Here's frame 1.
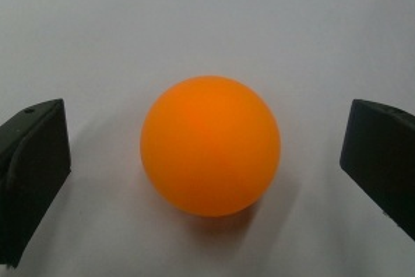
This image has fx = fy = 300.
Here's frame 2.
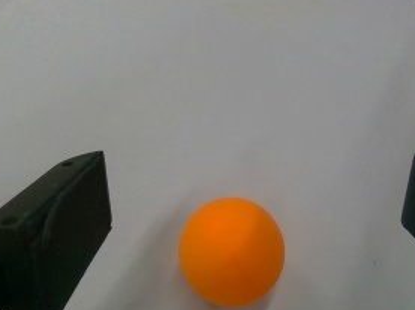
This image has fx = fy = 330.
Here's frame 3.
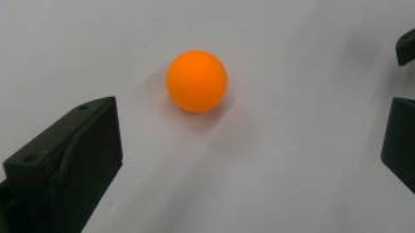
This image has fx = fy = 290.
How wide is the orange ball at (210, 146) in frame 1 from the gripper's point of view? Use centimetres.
3.8cm
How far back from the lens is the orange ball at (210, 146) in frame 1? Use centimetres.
7.5cm
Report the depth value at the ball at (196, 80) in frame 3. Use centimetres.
17.2cm
